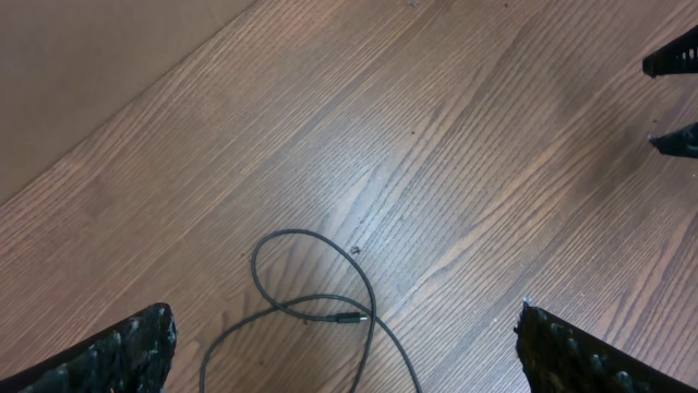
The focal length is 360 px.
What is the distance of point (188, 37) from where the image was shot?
409 mm

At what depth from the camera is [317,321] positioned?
365mm

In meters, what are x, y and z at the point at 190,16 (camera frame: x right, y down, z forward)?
(-0.178, -0.200, 0.391)

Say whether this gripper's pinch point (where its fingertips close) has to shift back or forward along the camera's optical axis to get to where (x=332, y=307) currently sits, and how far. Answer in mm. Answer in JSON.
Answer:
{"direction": "forward", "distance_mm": 273}

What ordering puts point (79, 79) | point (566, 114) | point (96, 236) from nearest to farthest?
point (79, 79), point (96, 236), point (566, 114)

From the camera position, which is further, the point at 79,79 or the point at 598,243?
the point at 598,243

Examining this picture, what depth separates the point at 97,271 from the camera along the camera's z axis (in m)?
0.373

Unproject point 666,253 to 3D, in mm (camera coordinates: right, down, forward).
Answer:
(346, 62, 383)

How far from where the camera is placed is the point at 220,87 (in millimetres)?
418

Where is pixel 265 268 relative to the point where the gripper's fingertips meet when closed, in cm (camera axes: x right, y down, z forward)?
(-8.8, 4.1, 28.0)

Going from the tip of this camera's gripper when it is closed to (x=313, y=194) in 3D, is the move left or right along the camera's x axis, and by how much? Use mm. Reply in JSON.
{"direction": "left", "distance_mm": 39}

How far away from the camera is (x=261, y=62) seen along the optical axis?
16.73 inches

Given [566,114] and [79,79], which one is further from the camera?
[566,114]

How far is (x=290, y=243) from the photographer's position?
38.1 cm

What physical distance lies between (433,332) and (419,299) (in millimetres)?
35

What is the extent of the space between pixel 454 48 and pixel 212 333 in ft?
1.393

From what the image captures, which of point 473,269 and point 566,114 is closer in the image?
point 473,269

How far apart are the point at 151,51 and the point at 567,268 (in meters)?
0.511

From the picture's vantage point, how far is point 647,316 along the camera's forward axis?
369mm

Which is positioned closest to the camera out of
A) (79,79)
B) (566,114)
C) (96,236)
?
(79,79)

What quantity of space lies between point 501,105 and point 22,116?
0.500 metres

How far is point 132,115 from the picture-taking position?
0.410 meters

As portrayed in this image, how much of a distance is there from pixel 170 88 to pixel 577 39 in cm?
50.0

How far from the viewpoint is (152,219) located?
385mm

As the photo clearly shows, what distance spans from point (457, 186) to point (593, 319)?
197mm

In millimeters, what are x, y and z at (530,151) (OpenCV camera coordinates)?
(208, -53, 406)

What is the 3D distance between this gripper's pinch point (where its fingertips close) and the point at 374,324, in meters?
0.287
